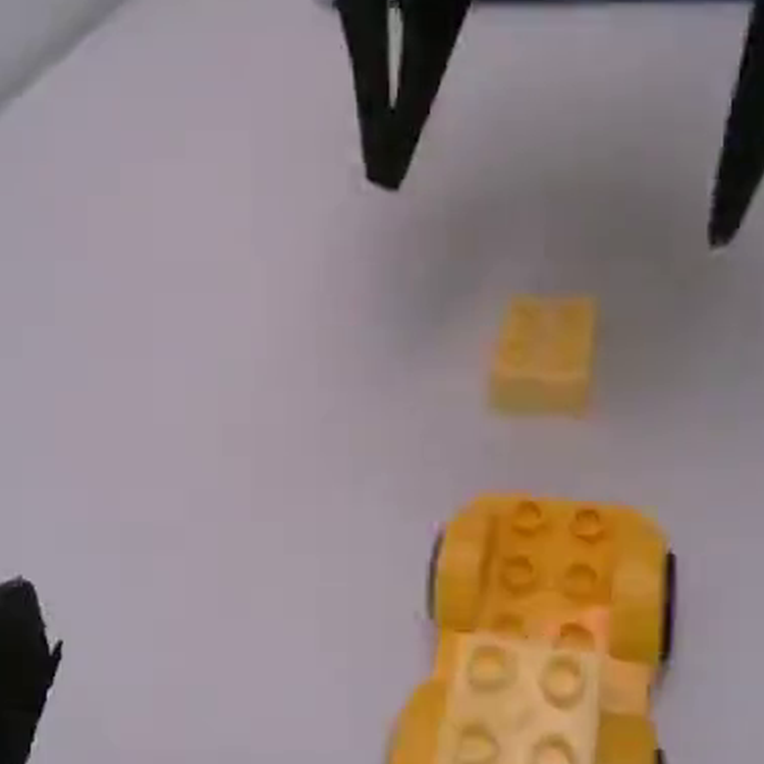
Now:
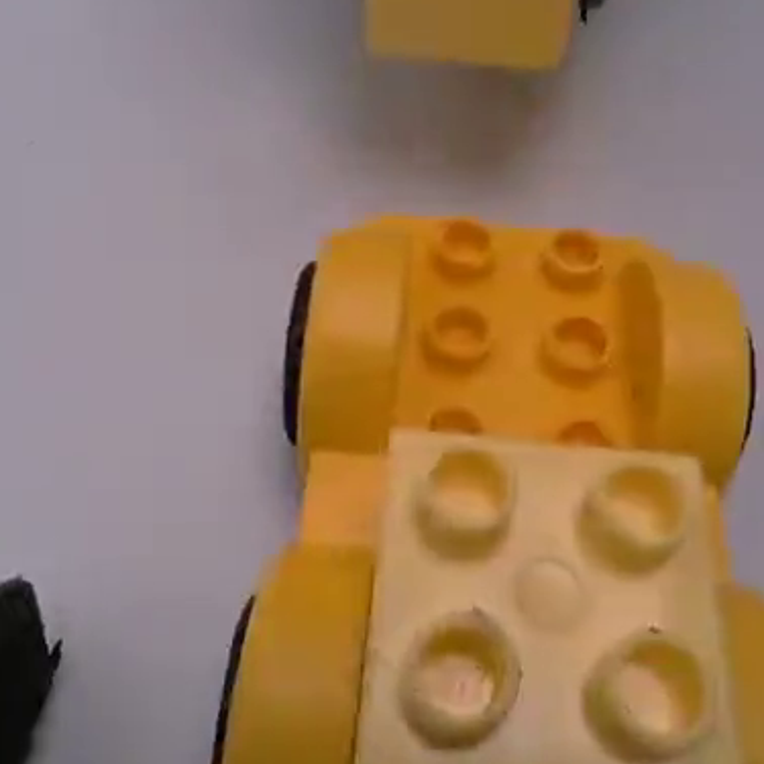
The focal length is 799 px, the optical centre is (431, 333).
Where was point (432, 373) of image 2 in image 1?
[501, 591]
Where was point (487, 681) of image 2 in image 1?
[490, 748]
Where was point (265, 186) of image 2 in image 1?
[431, 455]
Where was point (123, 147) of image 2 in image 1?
[352, 430]
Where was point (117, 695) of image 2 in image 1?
[345, 751]
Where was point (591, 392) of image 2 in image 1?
[584, 606]
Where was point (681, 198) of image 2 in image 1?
[692, 459]
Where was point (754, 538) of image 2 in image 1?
[700, 695]
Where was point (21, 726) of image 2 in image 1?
on the gripper
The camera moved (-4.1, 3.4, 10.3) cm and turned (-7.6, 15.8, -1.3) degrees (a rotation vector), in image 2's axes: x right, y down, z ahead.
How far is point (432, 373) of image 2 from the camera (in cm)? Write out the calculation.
Match in image 1: (501, 591)
Lens distortion: small
Without the rotation = (501, 591) rotated by (7.6, -15.8, 1.3) degrees = (275, 479)
Shift in x = 275 - 432 = -157 px
Pixels from centre = 275 - 431 = -156 px
Depth = (focal length × move right - pixels from centre × move ahead) / shift = (799 × (-4.1) - (-156) × 10.3) / (-157) = (-3275.9 - (-1606.8)) / (-157) = -1669.1 / (-157) = 10.6 cm
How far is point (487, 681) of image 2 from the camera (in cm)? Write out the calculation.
Match in image 1: (490, 748)
Lens distortion: small
Without the rotation = (490, 748) rotated by (7.6, -15.8, 1.3) degrees = (262, 626)
Shift in x = 262 - 487 = -225 px
Pixels from centre = 262 - 431 = -169 px
Depth = (focal length × move right - pixels from centre × move ahead) / shift = (799 × (-4.1) - (-169) × 10.3) / (-225) = (-3275.9 - (-1740.7)) / (-225) = -1535.2 / (-225) = 6.8 cm
